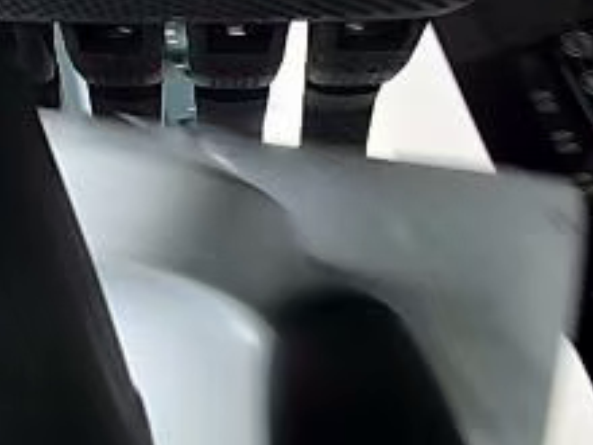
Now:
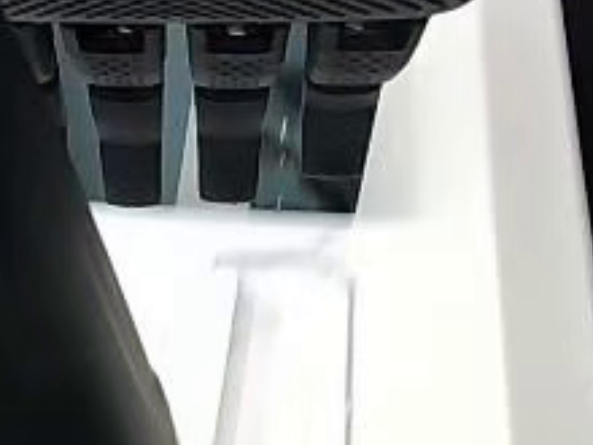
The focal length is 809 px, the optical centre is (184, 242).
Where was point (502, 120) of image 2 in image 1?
out of view
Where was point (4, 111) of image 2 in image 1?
on the gripper
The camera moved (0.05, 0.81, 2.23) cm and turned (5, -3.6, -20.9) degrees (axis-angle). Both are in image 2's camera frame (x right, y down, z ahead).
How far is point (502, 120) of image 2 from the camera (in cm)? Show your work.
In image 1: out of view, so can't triangulate
Estimated depth ≈ 37.2 cm
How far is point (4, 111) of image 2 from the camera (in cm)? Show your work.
In image 1: it moves with the camera, so can't triangulate
Estimated depth ≈ 6.2 cm
